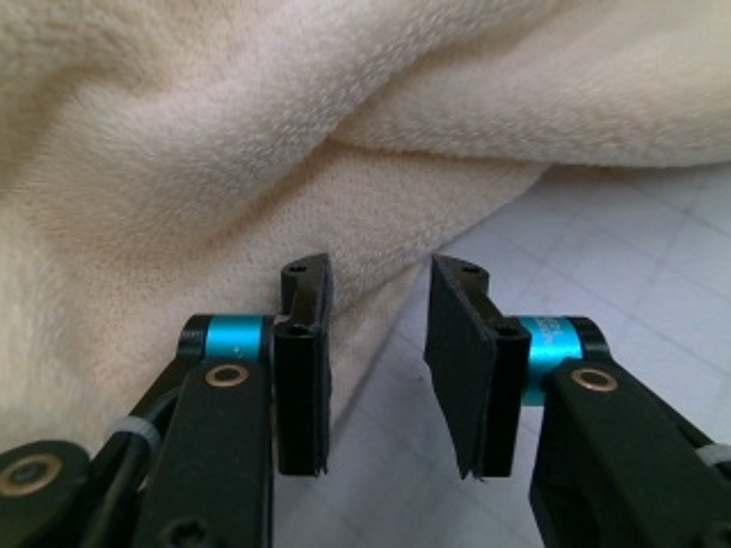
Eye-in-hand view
### Between point (487, 403) and point (14, 206), which is further from where the shot was taken? Answer in a sentence.
Point (14, 206) is the more distant one.

### Taking 0.18 metres as the threshold, is the towel located at (190, 147) beyond it from the camera?
no

### How far is point (487, 403) to the towel located at (190, 147)? Answer in a sentence.
The distance is about 0.078 metres.

### I'd like to know the distance between point (467, 302) and point (195, 272). Tell me briefly.
roughly 0.065 metres

### Does point (81, 229) appear closer to the camera than point (512, 357) in this picture?
no

